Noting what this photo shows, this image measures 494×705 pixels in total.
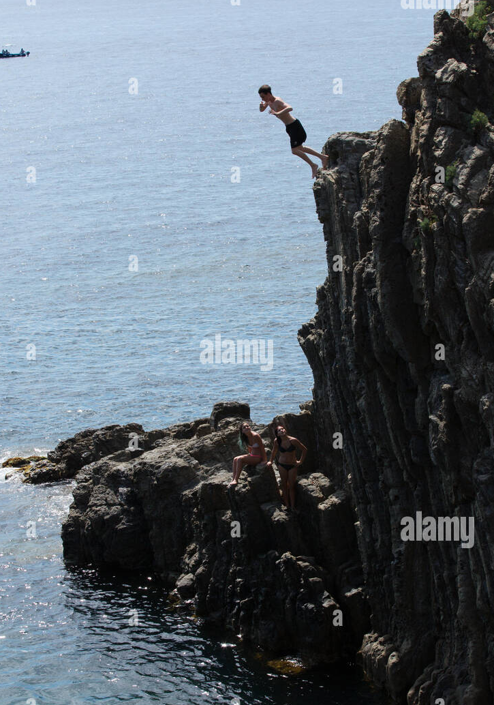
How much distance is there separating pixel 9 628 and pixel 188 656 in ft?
22.2

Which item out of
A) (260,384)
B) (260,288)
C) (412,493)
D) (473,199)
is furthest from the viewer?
(260,288)

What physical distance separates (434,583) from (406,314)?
6.62m

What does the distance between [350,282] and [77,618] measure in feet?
45.9

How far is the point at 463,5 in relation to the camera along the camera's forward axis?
29.1m

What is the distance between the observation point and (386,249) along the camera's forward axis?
29.0m

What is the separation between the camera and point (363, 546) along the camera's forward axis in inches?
1265

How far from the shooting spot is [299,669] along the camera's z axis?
3214 centimetres

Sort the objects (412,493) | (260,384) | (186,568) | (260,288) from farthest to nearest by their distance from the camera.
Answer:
(260,288)
(260,384)
(186,568)
(412,493)

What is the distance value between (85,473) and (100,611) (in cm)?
742

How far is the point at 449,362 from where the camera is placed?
88.2 feet

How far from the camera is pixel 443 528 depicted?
28393mm

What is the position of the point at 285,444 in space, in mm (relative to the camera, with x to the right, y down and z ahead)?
(1121, 2664, 34671)

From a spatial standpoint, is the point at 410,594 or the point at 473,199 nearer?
the point at 473,199

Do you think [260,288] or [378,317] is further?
[260,288]

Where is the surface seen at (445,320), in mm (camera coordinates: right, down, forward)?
(4392, -715, 26723)

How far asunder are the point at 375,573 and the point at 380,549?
28.4 inches

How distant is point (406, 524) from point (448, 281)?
691 centimetres

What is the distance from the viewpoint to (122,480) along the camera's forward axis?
41.1 m

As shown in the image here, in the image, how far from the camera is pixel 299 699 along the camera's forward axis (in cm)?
3063

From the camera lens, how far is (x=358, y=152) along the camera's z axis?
31.9m

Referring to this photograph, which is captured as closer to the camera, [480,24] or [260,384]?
[480,24]

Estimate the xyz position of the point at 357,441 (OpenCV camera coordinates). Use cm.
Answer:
(295, 238, 3213)
